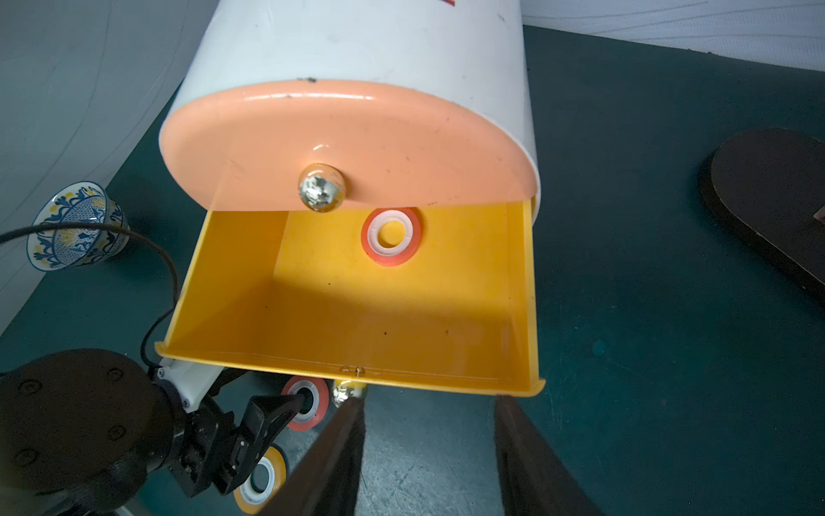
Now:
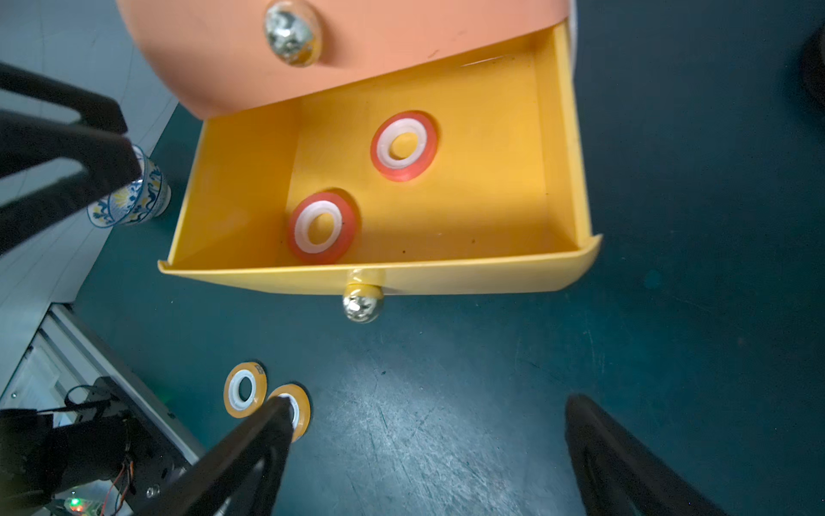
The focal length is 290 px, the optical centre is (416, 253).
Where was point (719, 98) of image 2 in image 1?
[645, 197]
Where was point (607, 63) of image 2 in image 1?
[561, 156]
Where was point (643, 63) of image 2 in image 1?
[589, 160]
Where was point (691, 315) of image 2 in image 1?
[627, 379]
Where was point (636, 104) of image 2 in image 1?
[584, 194]
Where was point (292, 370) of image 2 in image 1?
hidden
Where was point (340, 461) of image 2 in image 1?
out of view
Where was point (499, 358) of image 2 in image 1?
[473, 417]
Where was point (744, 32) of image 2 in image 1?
[661, 146]
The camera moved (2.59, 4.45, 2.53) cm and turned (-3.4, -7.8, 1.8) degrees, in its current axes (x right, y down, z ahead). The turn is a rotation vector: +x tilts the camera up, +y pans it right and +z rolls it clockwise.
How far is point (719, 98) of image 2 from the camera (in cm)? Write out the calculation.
In image 1: (645, 197)
Lens distortion: small, but non-square pixels can throw off triangulation
Depth ≈ 25.9 cm
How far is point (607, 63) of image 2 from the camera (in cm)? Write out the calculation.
In image 1: (561, 156)
Lens distortion: small, but non-square pixels can throw off triangulation
Depth ≈ 29.9 cm
